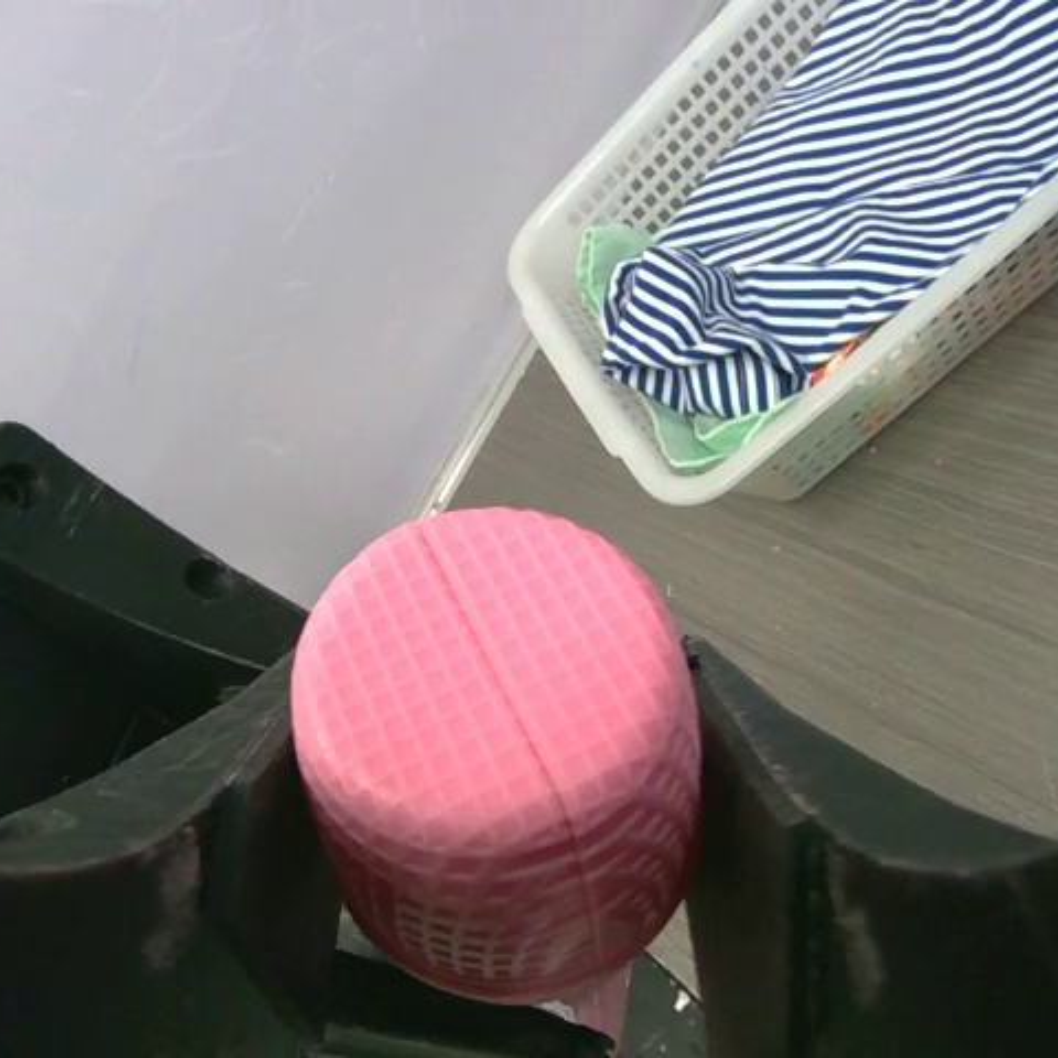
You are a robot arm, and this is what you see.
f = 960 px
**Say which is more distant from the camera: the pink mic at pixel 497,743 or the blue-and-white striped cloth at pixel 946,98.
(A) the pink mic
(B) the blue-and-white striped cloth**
B

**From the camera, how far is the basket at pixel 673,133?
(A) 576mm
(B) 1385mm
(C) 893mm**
A

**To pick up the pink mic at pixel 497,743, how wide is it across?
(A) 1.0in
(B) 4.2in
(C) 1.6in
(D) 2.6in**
C

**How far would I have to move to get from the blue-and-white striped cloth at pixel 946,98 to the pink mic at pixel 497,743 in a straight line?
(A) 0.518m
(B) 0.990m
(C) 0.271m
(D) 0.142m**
A

